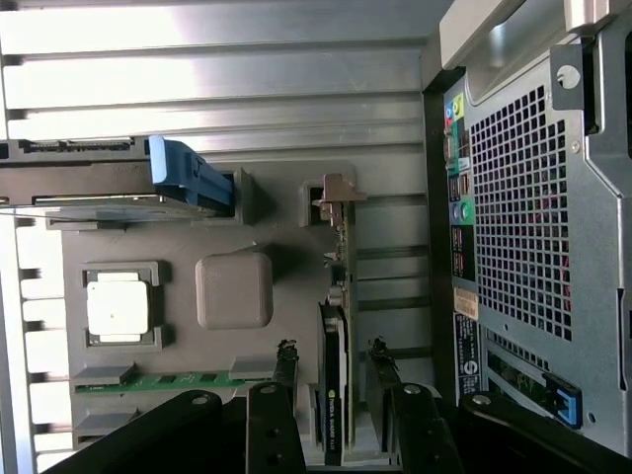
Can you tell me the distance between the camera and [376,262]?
0.979 feet

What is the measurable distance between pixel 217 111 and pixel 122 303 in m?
0.157

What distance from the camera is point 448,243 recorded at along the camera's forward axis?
28.2 cm

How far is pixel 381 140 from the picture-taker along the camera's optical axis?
29.6 centimetres

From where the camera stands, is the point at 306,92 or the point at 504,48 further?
the point at 306,92

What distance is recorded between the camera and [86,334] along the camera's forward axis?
27.7 centimetres

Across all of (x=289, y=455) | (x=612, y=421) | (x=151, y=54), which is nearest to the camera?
(x=289, y=455)

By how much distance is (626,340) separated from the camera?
135 millimetres

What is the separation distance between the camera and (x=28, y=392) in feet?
0.970

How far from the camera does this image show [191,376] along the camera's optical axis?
0.286 meters

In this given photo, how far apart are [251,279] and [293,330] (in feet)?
0.499

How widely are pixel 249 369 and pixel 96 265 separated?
13.5 cm

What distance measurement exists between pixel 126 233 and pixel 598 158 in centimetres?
28.7

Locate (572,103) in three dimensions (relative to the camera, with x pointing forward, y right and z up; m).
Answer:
(0.146, 0.097, 0.052)

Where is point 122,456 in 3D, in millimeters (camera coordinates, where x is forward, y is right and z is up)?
(75, -38, -42)

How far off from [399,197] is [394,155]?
0.032 metres

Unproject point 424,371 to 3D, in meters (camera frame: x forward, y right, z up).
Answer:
(0.298, 0.084, -0.100)

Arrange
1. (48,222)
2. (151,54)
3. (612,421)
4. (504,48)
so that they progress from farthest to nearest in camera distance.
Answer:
1. (151,54)
2. (48,222)
3. (504,48)
4. (612,421)

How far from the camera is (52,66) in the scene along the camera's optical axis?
291mm

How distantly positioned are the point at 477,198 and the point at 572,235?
8.9 cm

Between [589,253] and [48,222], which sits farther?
[48,222]

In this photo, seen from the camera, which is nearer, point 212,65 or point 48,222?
point 48,222

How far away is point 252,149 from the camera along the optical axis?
29.5 cm
